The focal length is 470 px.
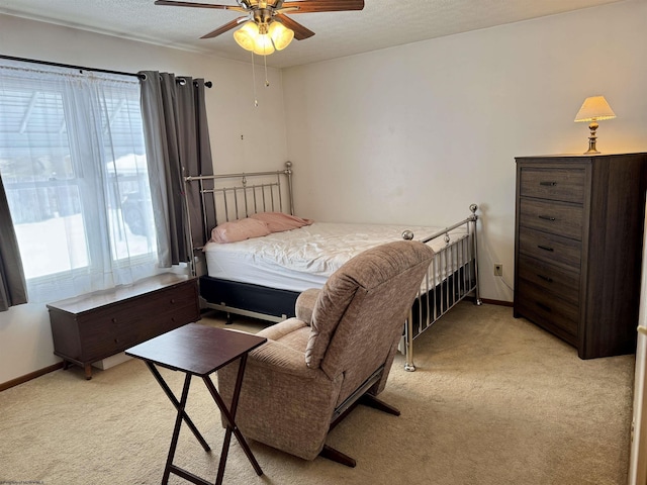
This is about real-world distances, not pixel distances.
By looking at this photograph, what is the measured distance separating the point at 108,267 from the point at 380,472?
252cm

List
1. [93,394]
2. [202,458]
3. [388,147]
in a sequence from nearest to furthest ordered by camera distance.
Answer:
[202,458] → [93,394] → [388,147]

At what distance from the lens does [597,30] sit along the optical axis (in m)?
3.40

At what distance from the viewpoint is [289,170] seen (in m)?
5.19

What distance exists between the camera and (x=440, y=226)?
432 centimetres

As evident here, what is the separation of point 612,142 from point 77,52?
3.96 m

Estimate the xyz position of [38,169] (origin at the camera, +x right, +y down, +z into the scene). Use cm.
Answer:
(-190, -49, 311)

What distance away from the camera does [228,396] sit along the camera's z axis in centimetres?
224

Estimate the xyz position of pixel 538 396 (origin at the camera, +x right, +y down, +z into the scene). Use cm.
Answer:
(121, 87, 261)

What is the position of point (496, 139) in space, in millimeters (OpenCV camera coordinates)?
(1470, -870, 3949)

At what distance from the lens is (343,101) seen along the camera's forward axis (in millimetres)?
4715

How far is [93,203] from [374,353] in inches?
94.3

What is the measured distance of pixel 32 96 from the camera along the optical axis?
305 cm

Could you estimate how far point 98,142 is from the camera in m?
3.41

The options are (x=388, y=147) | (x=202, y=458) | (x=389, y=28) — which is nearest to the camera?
(x=202, y=458)

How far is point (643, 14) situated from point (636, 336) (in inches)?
87.2

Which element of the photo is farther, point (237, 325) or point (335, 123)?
point (335, 123)

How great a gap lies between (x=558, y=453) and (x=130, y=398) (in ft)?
7.79

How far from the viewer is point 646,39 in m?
3.24

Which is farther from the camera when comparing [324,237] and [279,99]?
[279,99]

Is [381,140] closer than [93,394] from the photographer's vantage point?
No

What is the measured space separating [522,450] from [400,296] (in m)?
0.91

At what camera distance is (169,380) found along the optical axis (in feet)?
9.96
